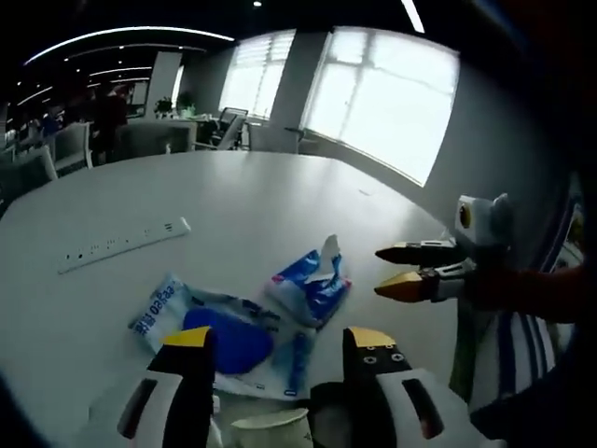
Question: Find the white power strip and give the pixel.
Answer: (125, 243)

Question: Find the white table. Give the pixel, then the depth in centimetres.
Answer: (242, 197), 49.9cm

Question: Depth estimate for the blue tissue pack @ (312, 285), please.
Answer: 28.4cm or so.

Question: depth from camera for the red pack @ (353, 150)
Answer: This image doesn't seem to have a red pack in it.

